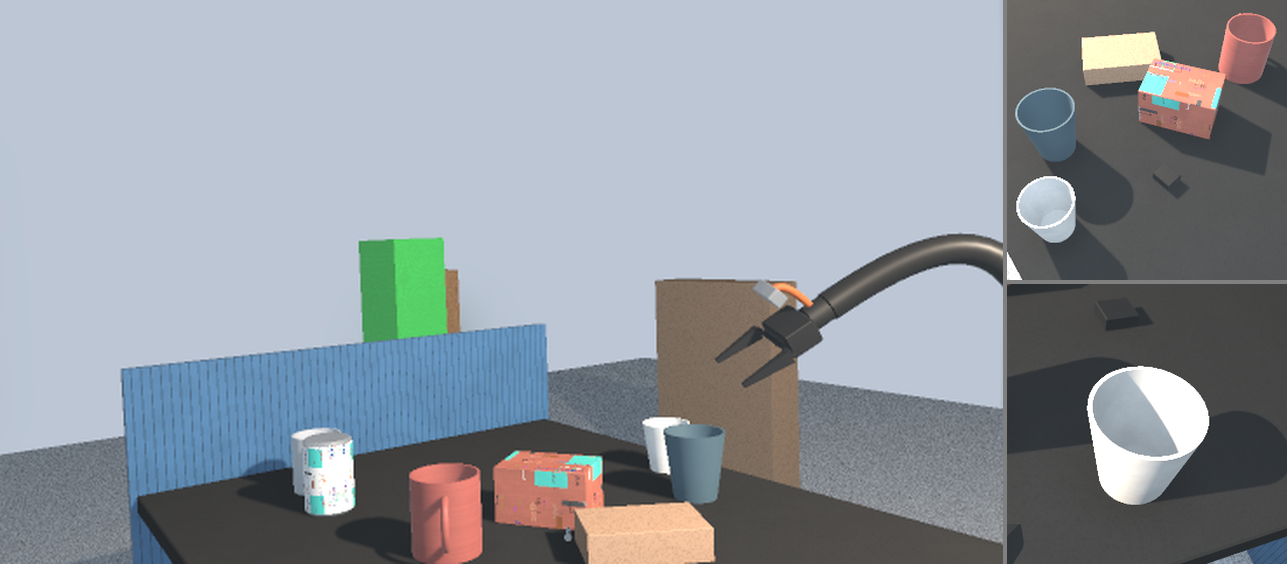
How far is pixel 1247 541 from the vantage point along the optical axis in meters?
0.31

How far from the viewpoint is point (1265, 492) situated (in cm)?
33.5

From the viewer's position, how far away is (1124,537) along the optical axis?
29.3 cm

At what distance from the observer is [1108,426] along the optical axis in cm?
30.8
